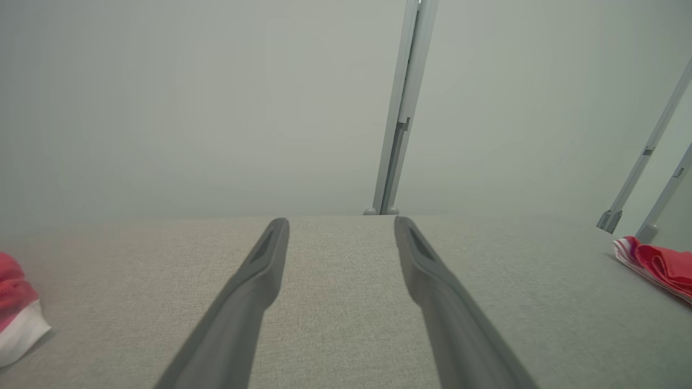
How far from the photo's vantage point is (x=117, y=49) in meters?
0.50

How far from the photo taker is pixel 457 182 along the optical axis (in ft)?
2.73

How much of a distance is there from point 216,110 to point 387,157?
440mm

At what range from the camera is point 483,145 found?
0.80 m

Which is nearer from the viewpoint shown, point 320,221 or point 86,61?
point 320,221

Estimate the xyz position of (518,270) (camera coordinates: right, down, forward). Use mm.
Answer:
(226, 108, 344)

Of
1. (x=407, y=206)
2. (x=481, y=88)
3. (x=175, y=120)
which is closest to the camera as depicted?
(x=175, y=120)

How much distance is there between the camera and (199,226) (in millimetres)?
388

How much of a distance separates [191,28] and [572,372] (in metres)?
0.75

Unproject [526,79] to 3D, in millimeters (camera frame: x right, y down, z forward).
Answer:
(507, -304, 733)

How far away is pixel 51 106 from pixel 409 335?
2.489ft

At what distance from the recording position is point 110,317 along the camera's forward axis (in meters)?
0.22

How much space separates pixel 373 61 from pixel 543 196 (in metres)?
0.77

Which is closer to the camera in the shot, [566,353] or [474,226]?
[566,353]

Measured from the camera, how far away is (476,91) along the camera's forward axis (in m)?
0.72

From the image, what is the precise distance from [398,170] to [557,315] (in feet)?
1.75

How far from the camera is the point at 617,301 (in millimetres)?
306

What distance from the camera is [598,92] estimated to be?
79.3cm

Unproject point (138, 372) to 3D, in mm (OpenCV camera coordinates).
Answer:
(-149, 133, 186)

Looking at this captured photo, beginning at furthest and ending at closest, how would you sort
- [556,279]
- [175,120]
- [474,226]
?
[175,120], [474,226], [556,279]

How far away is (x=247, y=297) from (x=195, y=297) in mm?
232

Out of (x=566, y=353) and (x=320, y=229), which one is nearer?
(x=566, y=353)

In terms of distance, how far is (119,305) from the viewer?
237mm
